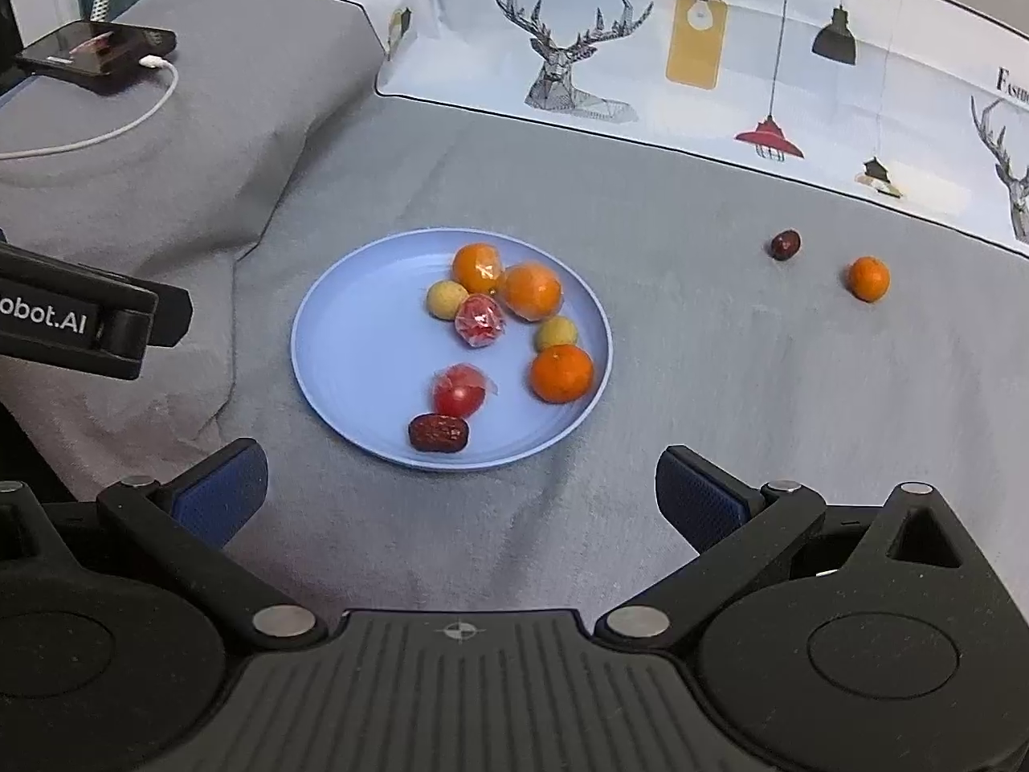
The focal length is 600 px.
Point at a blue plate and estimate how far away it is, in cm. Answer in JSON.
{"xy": [348, 347], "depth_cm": 38.6}
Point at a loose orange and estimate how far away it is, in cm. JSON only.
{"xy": [867, 279], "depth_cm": 41.3}
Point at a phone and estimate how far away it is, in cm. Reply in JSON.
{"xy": [95, 54], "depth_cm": 36.2}
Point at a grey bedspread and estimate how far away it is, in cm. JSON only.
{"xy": [749, 411], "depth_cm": 35.5}
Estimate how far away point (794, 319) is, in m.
0.412
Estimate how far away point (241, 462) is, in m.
0.118
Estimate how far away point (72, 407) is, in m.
0.267
